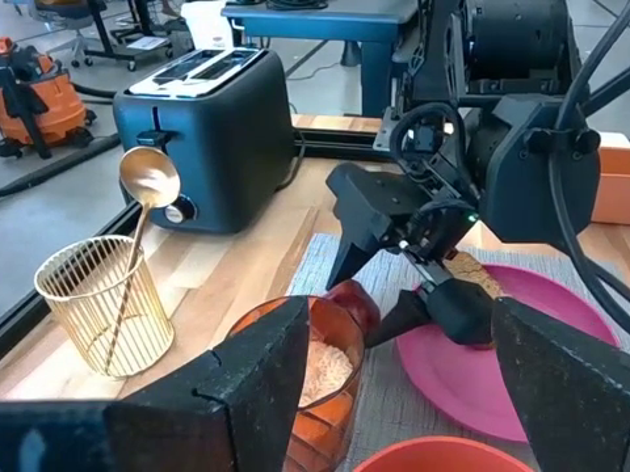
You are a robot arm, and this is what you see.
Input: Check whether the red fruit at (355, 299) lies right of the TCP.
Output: No.
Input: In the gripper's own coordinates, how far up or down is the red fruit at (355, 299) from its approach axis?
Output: 11.6 cm down.
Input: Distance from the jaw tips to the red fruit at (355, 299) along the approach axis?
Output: 22.8 cm.
